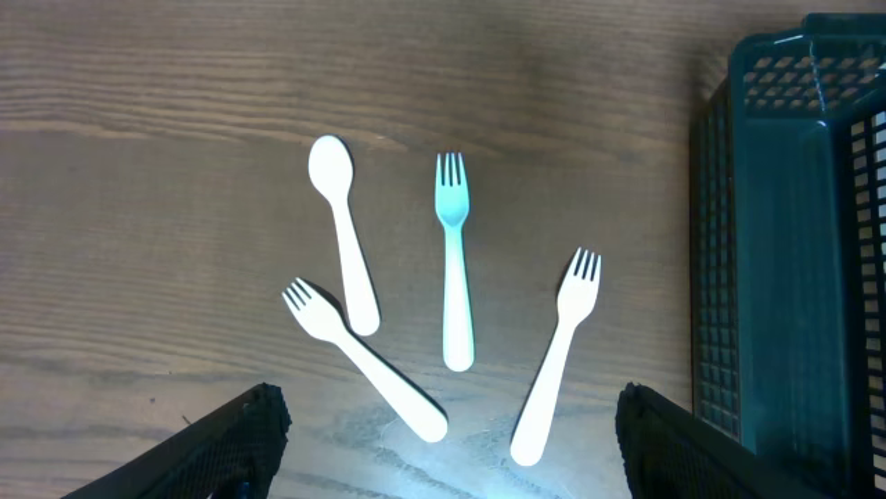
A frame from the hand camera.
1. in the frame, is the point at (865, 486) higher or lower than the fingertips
lower
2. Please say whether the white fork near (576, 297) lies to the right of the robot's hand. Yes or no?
yes
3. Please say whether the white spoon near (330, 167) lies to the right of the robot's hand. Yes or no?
no
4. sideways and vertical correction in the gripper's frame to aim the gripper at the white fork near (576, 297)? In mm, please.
right: 94 mm and down: 101 mm
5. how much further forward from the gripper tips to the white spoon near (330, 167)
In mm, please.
275 mm
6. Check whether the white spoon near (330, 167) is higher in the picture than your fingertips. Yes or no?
yes
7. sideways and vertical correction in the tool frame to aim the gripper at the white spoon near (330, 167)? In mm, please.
left: 92 mm and down: 25 mm
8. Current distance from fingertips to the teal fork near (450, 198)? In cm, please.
25.6 cm
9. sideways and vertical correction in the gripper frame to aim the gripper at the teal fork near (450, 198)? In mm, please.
right: 3 mm and down: 43 mm
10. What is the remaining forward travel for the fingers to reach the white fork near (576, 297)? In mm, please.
207 mm
